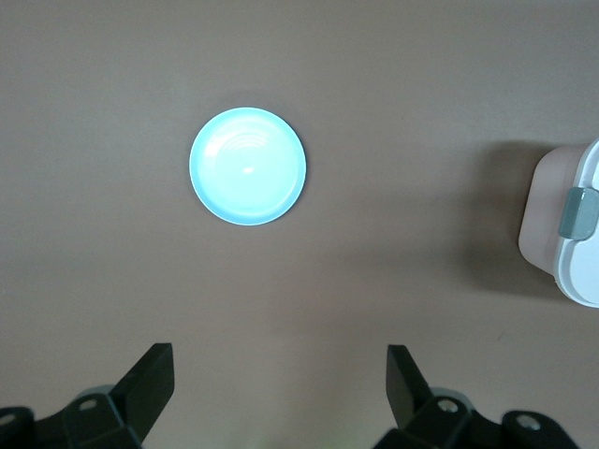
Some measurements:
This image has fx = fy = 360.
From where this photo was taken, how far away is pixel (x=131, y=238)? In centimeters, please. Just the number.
61.8
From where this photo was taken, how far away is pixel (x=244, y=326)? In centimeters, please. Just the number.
64.3
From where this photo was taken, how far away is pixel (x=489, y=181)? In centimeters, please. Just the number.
59.2
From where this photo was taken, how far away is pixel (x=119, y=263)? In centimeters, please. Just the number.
62.6
